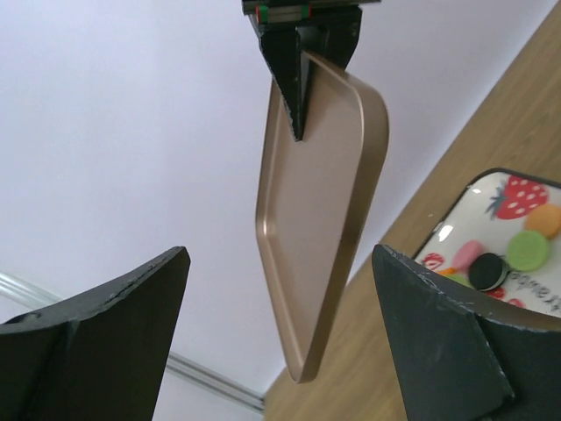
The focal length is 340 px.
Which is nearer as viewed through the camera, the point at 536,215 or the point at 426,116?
the point at 536,215

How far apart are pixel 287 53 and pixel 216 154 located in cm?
48.2

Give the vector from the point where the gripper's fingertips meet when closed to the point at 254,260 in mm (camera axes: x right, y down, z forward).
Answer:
(-60, 83, 587)

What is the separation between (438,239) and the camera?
507 mm

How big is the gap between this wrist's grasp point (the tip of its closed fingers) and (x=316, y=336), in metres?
0.066

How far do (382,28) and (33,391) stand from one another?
69.2 centimetres

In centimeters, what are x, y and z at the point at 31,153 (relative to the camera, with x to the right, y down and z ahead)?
(-49.8, -11.7, 67.1)

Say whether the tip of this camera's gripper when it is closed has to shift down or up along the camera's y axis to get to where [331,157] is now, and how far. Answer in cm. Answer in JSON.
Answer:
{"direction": "up", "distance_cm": 5.0}

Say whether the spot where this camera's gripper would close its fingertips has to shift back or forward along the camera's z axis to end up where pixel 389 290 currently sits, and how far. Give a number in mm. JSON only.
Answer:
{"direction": "back", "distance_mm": 20}

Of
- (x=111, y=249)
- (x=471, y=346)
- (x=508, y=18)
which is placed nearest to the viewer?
(x=471, y=346)

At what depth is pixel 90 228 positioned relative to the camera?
2.361 ft

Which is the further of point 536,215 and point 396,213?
point 396,213

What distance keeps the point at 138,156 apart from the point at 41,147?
192 millimetres

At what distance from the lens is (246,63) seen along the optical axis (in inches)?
24.45

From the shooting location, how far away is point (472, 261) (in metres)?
0.415

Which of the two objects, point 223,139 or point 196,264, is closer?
point 223,139

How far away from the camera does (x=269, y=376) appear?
0.826 m

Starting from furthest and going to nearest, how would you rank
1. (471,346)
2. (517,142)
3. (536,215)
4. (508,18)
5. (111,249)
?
1. (111,249)
2. (508,18)
3. (517,142)
4. (536,215)
5. (471,346)

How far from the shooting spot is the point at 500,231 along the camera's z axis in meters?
0.413

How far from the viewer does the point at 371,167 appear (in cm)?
13.5

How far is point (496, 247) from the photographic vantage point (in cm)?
40.4

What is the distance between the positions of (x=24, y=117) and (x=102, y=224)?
24.7cm

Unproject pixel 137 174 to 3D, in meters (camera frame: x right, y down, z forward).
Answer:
(-0.293, -0.078, 0.682)

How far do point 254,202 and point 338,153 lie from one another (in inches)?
20.36

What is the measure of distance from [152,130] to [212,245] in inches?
10.20

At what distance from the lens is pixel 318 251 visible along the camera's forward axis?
220mm

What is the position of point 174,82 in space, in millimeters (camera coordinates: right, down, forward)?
(-201, -240, 629)
